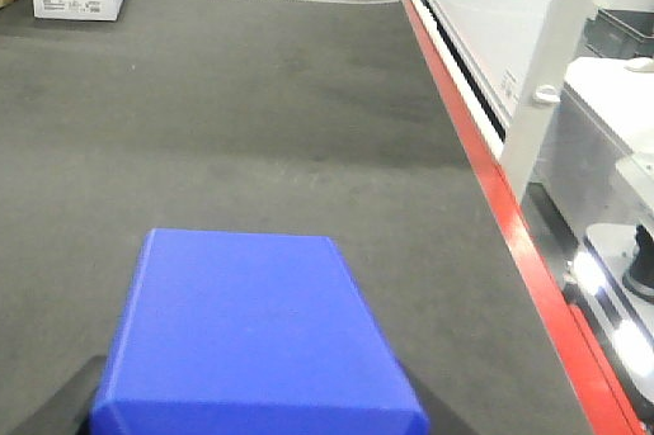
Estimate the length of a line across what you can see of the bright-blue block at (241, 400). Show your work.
Physical span ≈ 4.6 cm
Edge pixels: (95, 400), (415, 400)
Apparent span = 415 - 95 = 320 px
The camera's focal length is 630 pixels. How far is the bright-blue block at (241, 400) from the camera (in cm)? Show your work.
Distance = focal length * physical span / apparent span = 630 * 4.6 / 320 = 9.1 cm
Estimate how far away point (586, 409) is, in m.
0.449
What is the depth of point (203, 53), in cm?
102.8
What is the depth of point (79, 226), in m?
0.598
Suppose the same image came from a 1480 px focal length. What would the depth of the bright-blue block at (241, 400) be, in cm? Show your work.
Distance = focal length * physical span / apparent span = 1480 * 4.6 / 320 = 21.3 cm
